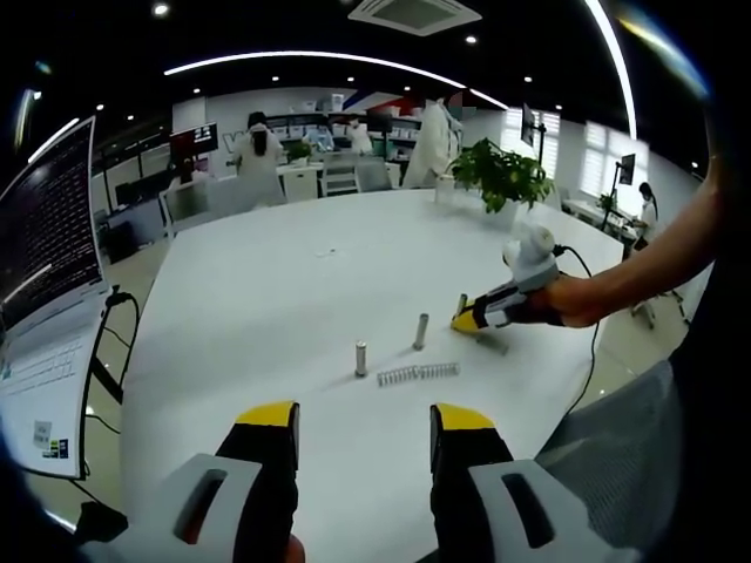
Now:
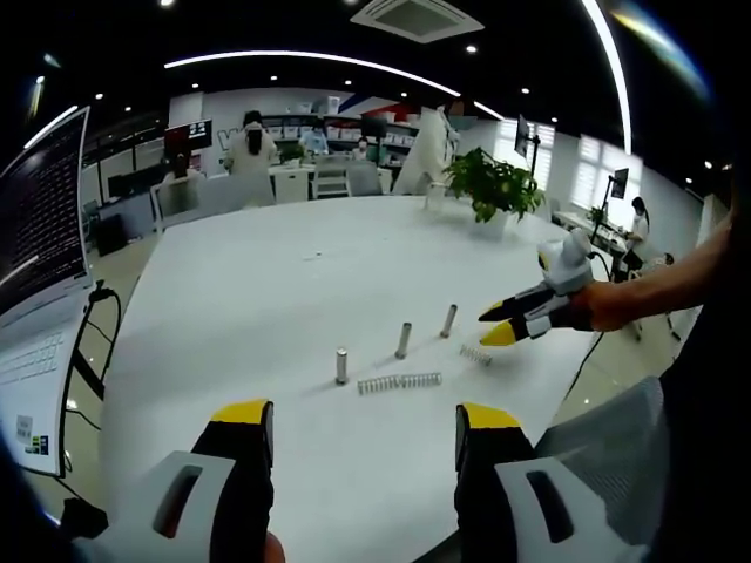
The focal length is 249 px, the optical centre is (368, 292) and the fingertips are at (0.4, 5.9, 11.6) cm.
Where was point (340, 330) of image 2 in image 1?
[355, 324]
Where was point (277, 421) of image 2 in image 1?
[302, 422]
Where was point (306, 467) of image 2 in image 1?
[328, 461]
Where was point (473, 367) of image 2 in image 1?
[491, 356]
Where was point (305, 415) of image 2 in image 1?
[326, 409]
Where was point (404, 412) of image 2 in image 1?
[423, 402]
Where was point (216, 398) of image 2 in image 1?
[235, 396]
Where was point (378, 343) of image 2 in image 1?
[395, 335]
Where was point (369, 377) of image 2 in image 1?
[387, 368]
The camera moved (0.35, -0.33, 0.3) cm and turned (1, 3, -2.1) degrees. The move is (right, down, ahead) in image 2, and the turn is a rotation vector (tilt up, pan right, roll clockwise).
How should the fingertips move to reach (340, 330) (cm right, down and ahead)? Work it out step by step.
Same point in image 1: (355, 324)
Lens distortion: small
Without the rotation = (355, 324) rotated by (-1, -3, 2.1) degrees = (341, 328)
Disparity in y = 328 - 330 = -2 px, too small to triangulate
Depth ≈ 38.0 cm
Right of the camera = (x - centre x) * depth / focal length = (340 - 368) * 38.0 / 249 = -4.3 cm
Down from the camera = (y - centre y) * depth / focal length = (330 - 292) * 38.0 / 249 = 5.8 cm
Offset = (right, down, depth) - fingertips = (-4.3, 5.8, 38.0) - (0.4, 5.9, 11.6) = (-4.7, -0.1, 26.4) cm
Would the fingertips close on that exact spot? no
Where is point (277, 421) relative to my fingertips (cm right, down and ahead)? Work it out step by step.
Same point in image 1: (302, 422)
Lens distortion: too large to triangulate
Depth ≈ 23.9 cm
Right of the camera ≈ -10.3 cm
Down from the camera ≈ 14.5 cm
Offset = (right, down, depth) - fingertips = (-10.3, 14.5, 23.9) - (0.4, 5.9, 11.6) = (-10.7, 8.6, 12.3) cm
Would the fingertips close on that exact spot? no
